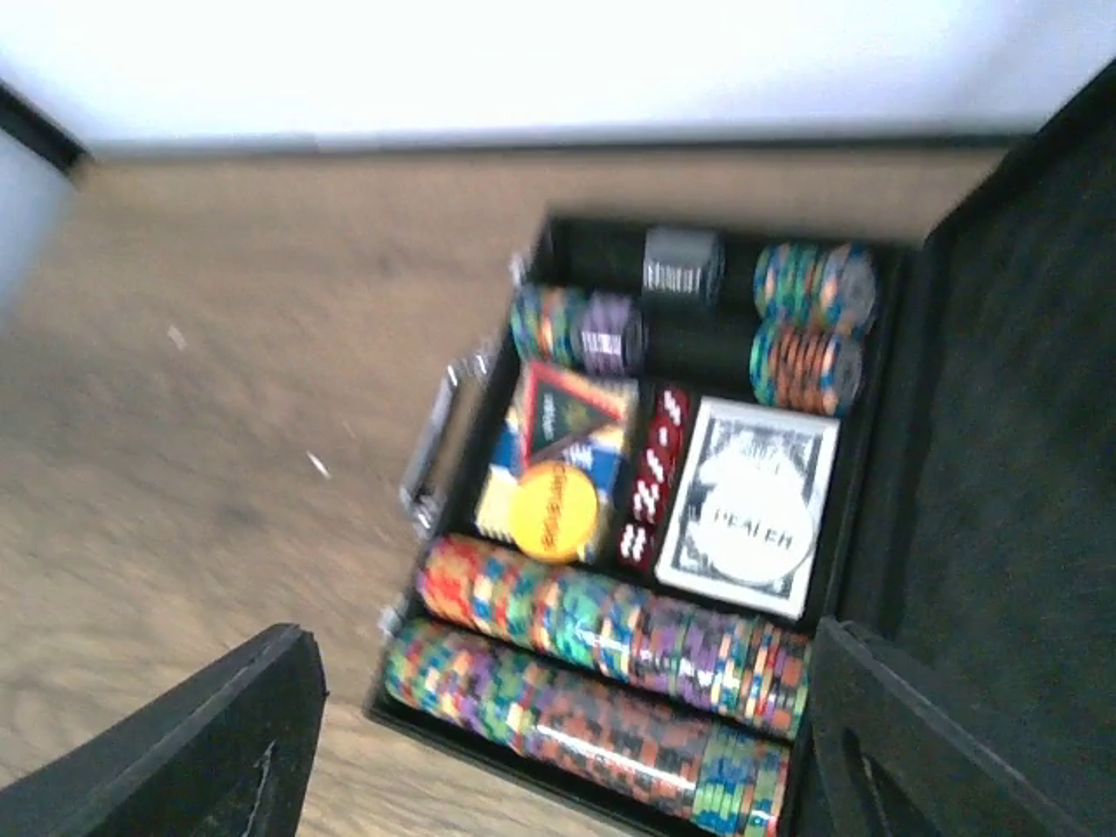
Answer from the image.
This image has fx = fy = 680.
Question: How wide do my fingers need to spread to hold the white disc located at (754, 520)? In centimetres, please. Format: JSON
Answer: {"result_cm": 4.7}

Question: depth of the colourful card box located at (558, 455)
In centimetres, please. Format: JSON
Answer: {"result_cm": 34.4}

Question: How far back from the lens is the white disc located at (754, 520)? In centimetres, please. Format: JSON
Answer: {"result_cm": 29.4}

